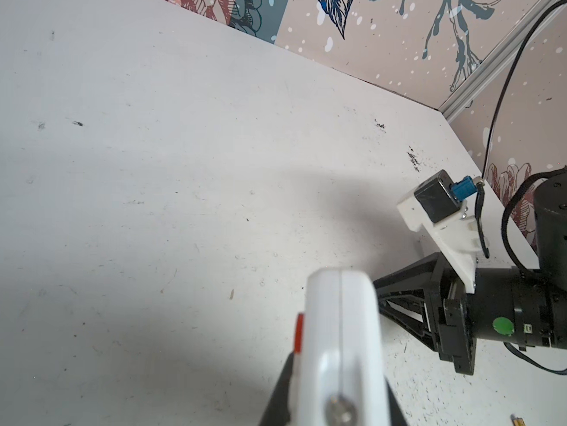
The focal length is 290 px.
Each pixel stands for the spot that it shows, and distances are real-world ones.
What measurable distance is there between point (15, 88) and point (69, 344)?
207mm

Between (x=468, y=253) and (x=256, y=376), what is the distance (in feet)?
0.616

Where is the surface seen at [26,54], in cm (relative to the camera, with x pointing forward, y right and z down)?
(29.7, -22.7, -13.4)

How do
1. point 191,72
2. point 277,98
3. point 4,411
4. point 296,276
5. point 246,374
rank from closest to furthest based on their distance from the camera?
point 4,411 → point 246,374 → point 296,276 → point 191,72 → point 277,98

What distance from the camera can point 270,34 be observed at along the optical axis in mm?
549

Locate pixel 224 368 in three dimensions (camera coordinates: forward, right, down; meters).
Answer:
(0.226, -0.040, 0.104)

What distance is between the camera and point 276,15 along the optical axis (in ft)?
1.717

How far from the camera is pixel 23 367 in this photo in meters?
0.190

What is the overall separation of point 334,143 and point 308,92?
0.360ft

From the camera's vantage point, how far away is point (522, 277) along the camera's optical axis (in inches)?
8.05

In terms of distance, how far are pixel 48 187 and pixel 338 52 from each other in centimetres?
55.8

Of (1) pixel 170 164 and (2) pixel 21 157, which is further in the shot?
(1) pixel 170 164

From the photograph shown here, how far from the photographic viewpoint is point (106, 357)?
0.205 meters

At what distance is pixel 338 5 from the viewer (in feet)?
1.745

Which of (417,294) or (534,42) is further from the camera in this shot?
(534,42)

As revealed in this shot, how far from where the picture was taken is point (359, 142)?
479 mm

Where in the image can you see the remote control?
(340, 349)

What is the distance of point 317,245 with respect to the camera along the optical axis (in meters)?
0.322
